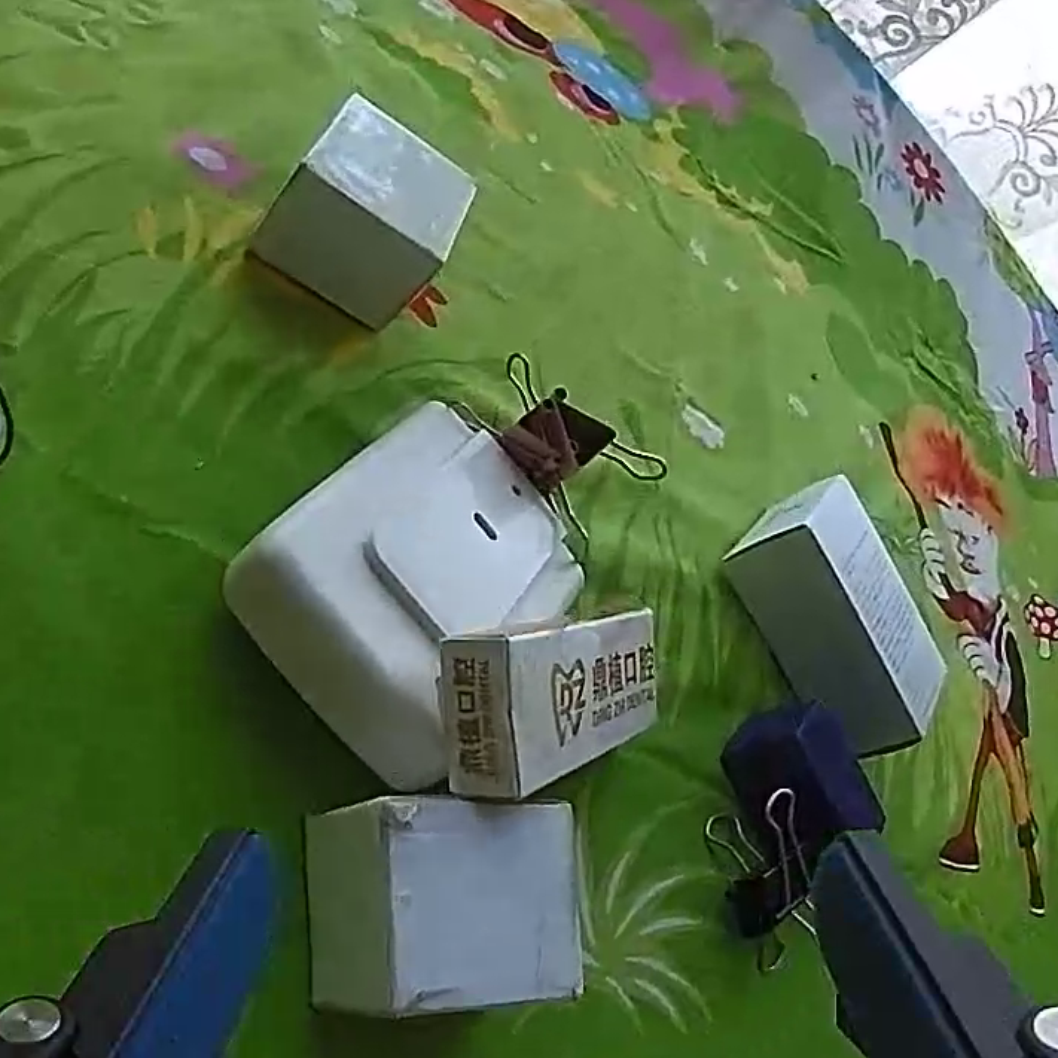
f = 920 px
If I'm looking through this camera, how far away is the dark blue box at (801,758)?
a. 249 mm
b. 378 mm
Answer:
a.
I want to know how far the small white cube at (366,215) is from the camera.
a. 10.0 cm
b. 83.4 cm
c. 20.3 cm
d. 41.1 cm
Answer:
c.
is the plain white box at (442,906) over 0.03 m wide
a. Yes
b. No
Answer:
a.
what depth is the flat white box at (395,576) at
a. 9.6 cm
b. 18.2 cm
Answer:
b.
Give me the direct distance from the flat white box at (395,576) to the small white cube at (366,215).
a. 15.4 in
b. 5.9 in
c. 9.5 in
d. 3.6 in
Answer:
d.
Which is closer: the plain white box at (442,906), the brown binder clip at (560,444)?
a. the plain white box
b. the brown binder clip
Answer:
a.
